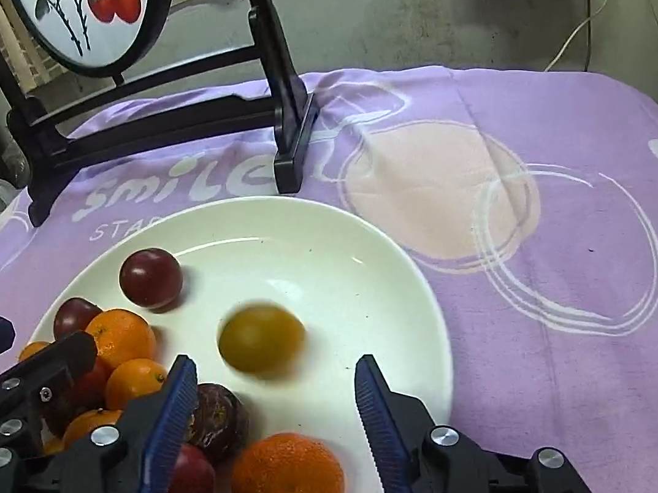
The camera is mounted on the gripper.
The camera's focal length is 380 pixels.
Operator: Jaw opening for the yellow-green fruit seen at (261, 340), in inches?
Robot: 1.5 inches.
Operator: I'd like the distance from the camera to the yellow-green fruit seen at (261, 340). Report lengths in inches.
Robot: 6.7 inches.
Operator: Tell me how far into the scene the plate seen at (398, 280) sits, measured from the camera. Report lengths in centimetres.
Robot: 18.6 centimetres.
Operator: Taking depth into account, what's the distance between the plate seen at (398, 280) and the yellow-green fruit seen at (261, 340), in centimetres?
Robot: 7.5 centimetres.
